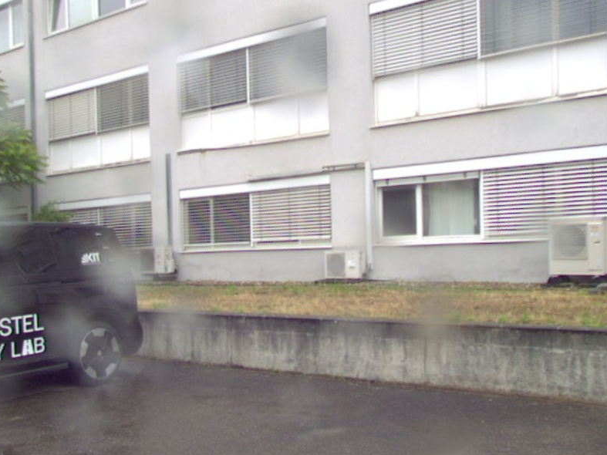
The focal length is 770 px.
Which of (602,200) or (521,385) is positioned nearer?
(521,385)

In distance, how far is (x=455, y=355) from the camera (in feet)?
25.7

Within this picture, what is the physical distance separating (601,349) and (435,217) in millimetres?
10114

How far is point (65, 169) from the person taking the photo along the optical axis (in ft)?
68.4

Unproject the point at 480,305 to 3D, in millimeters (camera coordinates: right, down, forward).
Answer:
(2124, 930, 9539)

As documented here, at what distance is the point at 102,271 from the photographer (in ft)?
28.9

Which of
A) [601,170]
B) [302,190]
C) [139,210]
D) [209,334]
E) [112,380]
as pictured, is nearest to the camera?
[112,380]

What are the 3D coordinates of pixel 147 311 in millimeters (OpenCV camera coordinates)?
(-2209, 1147, 10695)

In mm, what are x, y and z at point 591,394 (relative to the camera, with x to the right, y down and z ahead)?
(2543, 1451, 7045)

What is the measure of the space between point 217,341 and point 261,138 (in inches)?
300

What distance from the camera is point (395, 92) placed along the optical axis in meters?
14.7

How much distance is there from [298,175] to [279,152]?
0.73 meters

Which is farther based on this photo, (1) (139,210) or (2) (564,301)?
(1) (139,210)

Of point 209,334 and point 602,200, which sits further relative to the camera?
point 602,200

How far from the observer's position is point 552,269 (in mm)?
12825

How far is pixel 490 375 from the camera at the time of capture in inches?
300

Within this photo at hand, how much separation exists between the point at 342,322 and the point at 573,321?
239 centimetres

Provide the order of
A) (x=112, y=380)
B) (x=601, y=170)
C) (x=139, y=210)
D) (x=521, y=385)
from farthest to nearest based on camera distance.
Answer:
(x=139, y=210) → (x=601, y=170) → (x=112, y=380) → (x=521, y=385)

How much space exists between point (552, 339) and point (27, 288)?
205 inches

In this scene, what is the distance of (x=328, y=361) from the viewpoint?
8.74m

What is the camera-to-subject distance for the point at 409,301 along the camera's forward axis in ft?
34.5

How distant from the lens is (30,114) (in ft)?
70.5

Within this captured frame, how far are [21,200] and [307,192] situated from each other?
1014 cm
